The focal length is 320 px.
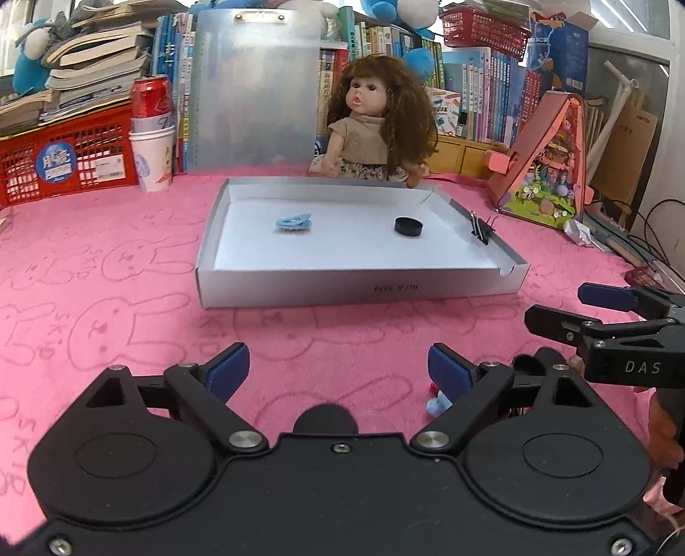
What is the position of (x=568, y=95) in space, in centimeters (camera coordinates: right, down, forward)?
(36.9, -28.4, 36.2)

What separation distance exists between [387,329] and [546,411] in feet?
0.572

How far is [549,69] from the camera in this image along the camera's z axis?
1.898ft

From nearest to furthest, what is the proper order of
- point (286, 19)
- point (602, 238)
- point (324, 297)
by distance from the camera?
1. point (324, 297)
2. point (286, 19)
3. point (602, 238)

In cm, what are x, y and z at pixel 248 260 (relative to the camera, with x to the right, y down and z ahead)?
(-8.6, -0.9, 28.8)

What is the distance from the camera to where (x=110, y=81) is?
0.346 m

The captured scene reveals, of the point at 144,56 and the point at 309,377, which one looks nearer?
the point at 309,377

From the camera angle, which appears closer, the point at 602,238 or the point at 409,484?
the point at 409,484

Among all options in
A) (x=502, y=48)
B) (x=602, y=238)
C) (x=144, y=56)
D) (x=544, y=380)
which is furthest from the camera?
(x=502, y=48)

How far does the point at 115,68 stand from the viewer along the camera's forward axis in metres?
0.338

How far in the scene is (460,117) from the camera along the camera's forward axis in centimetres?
59.0

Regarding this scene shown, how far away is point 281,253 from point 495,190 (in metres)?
0.419

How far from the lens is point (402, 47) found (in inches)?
21.09

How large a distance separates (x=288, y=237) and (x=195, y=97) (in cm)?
34.1

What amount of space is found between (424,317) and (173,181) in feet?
1.501

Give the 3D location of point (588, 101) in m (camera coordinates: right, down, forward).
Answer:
(0.678, -0.463, 0.583)

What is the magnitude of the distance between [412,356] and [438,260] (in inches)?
5.81

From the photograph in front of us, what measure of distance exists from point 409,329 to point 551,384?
0.164 metres

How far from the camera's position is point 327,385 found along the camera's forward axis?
0.613ft

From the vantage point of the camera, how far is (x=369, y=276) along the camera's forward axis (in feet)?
0.786

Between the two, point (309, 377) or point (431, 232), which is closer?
point (309, 377)

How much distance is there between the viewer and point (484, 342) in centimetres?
23.3

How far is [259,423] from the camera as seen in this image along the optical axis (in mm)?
158
